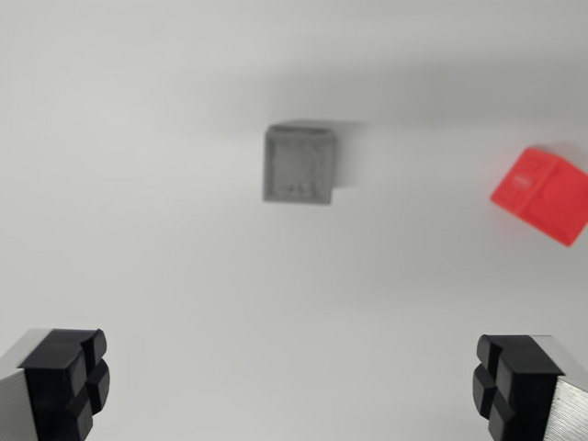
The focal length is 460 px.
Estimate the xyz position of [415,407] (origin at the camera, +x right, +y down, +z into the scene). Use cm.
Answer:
(11.8, 19.0, 48.0)

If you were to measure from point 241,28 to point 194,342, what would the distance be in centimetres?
29.2

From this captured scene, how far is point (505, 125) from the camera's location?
1.303 feet

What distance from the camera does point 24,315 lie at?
0.454m

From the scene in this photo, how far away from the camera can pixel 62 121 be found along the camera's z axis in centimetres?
40.0

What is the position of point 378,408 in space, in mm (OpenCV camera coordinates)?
(79, 192, 480)

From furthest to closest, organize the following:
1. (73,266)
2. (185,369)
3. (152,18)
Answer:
1. (185,369)
2. (73,266)
3. (152,18)

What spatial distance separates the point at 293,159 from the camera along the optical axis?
1.167 feet

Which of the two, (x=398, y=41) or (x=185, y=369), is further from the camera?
(x=185, y=369)

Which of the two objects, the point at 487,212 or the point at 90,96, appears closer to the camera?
the point at 90,96

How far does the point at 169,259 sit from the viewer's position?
0.435 meters

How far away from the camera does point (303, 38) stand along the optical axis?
0.379 meters

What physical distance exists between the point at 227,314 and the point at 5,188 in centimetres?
22.9

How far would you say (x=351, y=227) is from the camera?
1.393ft

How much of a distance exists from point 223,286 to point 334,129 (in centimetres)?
17.9

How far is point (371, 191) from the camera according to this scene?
41.5cm

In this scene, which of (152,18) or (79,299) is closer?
(152,18)

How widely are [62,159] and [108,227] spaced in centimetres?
7.0

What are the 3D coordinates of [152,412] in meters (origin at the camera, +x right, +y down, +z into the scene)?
(-0.153, 0.198, 0.485)

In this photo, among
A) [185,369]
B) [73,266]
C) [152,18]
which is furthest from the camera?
[185,369]

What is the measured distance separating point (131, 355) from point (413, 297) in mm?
283

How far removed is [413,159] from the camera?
1.332 ft

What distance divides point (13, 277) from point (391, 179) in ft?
1.195
